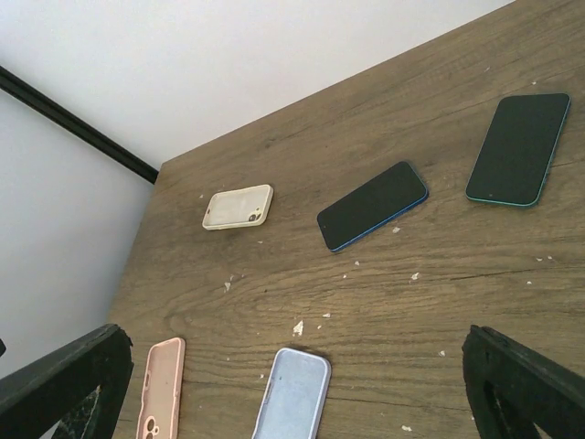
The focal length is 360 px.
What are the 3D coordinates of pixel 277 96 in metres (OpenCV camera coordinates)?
(-0.027, -0.245, 0.711)

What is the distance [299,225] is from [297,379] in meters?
0.217

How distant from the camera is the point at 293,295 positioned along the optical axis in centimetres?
48.7

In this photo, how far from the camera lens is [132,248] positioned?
0.822 m

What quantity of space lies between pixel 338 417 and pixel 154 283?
46.5 cm

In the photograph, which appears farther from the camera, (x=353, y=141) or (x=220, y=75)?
(x=220, y=75)

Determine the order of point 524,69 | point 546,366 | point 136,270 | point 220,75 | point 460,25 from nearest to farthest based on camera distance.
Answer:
point 546,366, point 524,69, point 460,25, point 220,75, point 136,270

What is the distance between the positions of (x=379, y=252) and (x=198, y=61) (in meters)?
0.486

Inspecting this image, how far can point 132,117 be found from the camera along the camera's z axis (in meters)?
0.812

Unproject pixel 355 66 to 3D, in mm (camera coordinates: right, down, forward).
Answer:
(115, -273, 632)

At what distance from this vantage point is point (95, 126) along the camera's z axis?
0.852m

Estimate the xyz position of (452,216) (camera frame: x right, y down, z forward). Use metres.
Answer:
(0.185, -0.004, 0.406)

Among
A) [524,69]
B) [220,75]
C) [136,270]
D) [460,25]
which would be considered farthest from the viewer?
[136,270]

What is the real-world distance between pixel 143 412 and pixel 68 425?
56.2 centimetres

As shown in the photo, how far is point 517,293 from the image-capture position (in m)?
0.333

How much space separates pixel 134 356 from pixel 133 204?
0.430m

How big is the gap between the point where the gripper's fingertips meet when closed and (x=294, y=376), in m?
0.364

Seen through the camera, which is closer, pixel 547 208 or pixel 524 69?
pixel 547 208

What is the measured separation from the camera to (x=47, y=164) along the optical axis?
77.4 centimetres

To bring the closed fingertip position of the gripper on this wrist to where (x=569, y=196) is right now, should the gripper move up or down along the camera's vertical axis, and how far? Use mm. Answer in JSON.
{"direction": "up", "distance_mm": 57}

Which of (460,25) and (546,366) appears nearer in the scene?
(546,366)

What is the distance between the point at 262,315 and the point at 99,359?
43.4 cm

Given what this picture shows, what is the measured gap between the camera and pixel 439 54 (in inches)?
21.23

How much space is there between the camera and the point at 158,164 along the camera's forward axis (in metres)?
0.963

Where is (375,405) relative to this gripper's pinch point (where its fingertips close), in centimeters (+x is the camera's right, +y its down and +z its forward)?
(8.5, 15.5, 26.5)

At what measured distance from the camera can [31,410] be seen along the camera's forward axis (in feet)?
0.202

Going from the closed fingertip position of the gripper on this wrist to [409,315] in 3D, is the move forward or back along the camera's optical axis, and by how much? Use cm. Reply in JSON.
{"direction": "forward", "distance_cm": 28.8}
